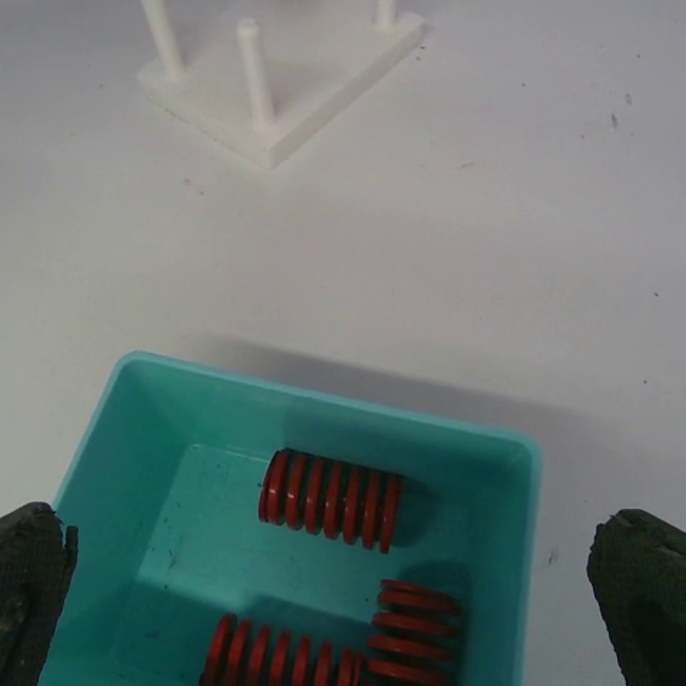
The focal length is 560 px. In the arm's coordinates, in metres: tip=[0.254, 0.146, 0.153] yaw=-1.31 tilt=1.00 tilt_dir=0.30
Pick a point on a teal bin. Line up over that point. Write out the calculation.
Teal bin: pixel (159, 492)
Where the gripper would land: (348, 614)
Gap right in the picture ~ -0.077 m
Gap up in the picture ~ 0.048 m
Picture right, in the arm's axes = (cos(yaw), sin(yaw)) = (cos(-1.31), sin(-1.31)) = (0.258, -0.966)
Picture up, in the arm's axes = (-sin(yaw), cos(yaw)) = (0.966, 0.258)
Move = gap right * picture right + gap up * picture up = -0.077 * (0.258, -0.966) + 0.048 * (0.966, 0.258) = (0.027, 0.087) m
New position = tip + move = (0.254, 0.146) + (0.027, 0.087) = (0.281, 0.233) m
Length of the move = sqrt(0.027**2 + 0.087**2) = 0.091 m
Lined up to begin with (within 0.02 m)? 0.091 >= 0.02, so no
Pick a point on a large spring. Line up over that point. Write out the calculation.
Large spring: pixel (413, 639)
Where the gripper would land: (348, 614)
Gap right in the picture ~ 0.022 m
Gap up in the picture ~ -0.010 m
Picture right, in the arm's axes = (cos(yaw), sin(yaw)) = (cos(-1.31), sin(-1.31)) = (0.258, -0.966)
Picture up, in the arm's axes = (-sin(yaw), cos(yaw)) = (0.966, 0.258)
Move = gap right * picture right + gap up * picture up = 0.022 * (0.258, -0.966) + (-0.010) * (0.966, 0.258) = (-0.004, -0.024) m
New position = tip + move = (0.254, 0.146) + (-0.004, -0.024) = (0.250, 0.122) m
Length of the move = sqrt((-0.004)**2 + (-0.024)**2) = 0.024 m
Lined up to begin with (within 0.02 m)? 0.024 >= 0.02, so no
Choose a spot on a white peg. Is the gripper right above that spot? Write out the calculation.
White peg: pixel (249, 32)
Where the gripper would land: (348, 614)
Gap right in the picture ~ -0.041 m
Gap up in the picture ~ 0.266 m
Picture right, in the arm's axes = (cos(yaw), sin(yaw)) = (cos(-1.31), sin(-1.31)) = (0.258, -0.966)
Picture up, in the arm's axes = (-sin(yaw), cos(yaw)) = (0.966, 0.258)
Move = gap right * picture right + gap up * picture up = -0.041 * (0.258, -0.966) + 0.266 * (0.966, 0.258) = (0.246, 0.108) m
New position = tip + move = (0.254, 0.146) + (0.246, 0.108) = (0.500, 0.254) m
Length of the move = sqrt(0.246**2 + 0.108**2) = 0.269 m
Lined up (within 0.02 m)? 0.269 >= 0.02, so no
